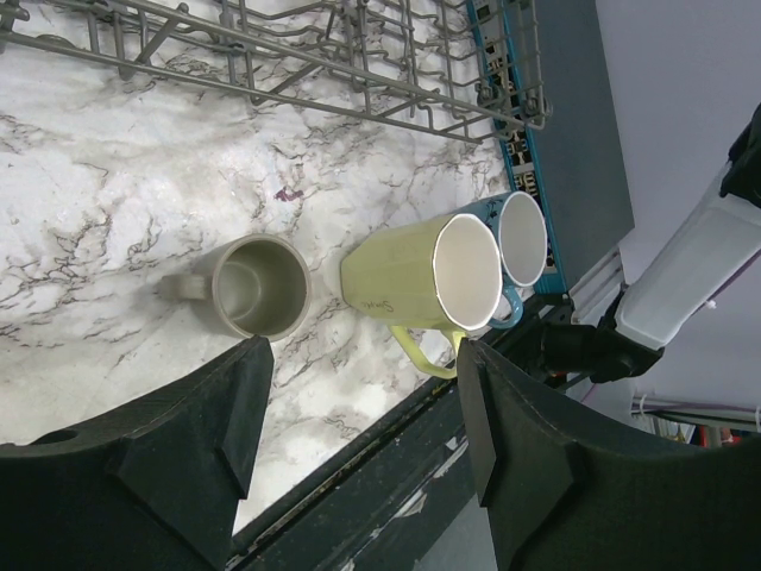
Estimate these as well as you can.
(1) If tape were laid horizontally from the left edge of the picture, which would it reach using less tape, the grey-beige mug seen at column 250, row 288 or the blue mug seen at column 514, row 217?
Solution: the grey-beige mug
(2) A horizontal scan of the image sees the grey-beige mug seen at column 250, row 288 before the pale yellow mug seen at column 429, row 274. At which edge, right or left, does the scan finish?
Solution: right
